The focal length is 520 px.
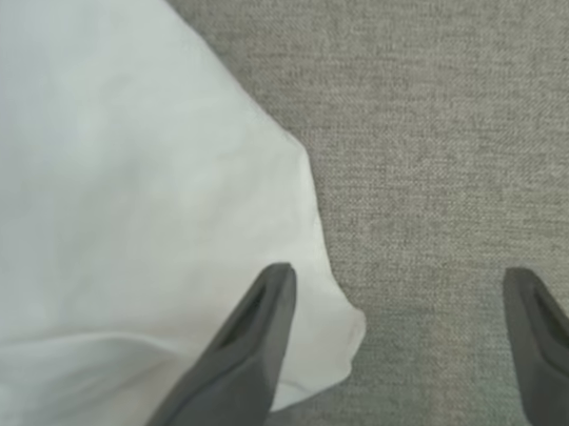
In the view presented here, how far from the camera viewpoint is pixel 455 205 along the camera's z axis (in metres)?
0.129

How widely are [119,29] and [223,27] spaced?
52mm

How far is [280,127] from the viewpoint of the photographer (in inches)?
5.11

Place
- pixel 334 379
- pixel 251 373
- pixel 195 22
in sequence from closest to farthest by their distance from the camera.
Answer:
pixel 251 373, pixel 334 379, pixel 195 22

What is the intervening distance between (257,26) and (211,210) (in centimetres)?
5.9

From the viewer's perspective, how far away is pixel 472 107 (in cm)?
13.2

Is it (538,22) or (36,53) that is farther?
(538,22)

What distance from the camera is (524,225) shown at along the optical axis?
0.125 metres

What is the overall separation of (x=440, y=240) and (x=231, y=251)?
0.052 m

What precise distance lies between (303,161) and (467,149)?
0.140 feet

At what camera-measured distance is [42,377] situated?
8.8 cm

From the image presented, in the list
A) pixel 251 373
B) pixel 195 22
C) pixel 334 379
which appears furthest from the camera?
pixel 195 22

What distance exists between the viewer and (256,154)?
0.121 m

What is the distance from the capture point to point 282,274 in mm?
100

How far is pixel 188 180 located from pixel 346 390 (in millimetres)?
65

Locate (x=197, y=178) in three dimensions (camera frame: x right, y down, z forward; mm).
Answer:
(-18, -7, 116)

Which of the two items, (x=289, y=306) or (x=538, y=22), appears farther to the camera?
(x=538, y=22)

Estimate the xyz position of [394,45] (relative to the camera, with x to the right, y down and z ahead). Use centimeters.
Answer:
(3.0, -4.5, 13.8)

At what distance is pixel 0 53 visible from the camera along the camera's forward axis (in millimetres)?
95

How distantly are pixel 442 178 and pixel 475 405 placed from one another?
0.059 meters

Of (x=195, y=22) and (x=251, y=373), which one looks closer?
(x=251, y=373)

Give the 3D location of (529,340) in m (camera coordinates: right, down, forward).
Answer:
(0.041, 0.022, 0.081)

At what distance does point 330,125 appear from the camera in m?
0.138
